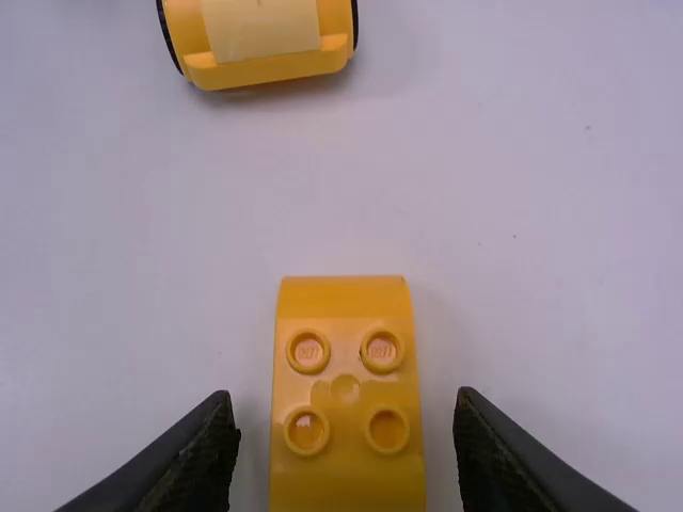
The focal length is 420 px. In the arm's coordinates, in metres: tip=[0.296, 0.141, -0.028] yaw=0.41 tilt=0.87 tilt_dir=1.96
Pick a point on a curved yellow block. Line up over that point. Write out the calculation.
Curved yellow block: at (347, 388)
Spot straight below the gripper: (345, 414)
Offset right in the image ≈ 0.000 m
Offset up in the image ≈ 0.004 m
Image right, in the arm's axes = (cos(yaw), sin(yaw)) = (cos(0.41), sin(0.41)) = (0.917, 0.399)
Image up, in the arm's axes = (-sin(yaw), cos(yaw)) = (-0.399, 0.917)
Move = offset right * image right + offset up * image up = 0.000 * (0.917, 0.399) + 0.004 * (-0.399, 0.917) = (-0.002, 0.004) m
New position = tip + move = (0.296, 0.141) + (-0.002, 0.004) = (0.294, 0.145) m
Length of the move = sqrt((-0.002)^2 + 0.004^2) = 0.004 m
Already lined up (within 0.02 m)? 0.004 < 0.02, so yes
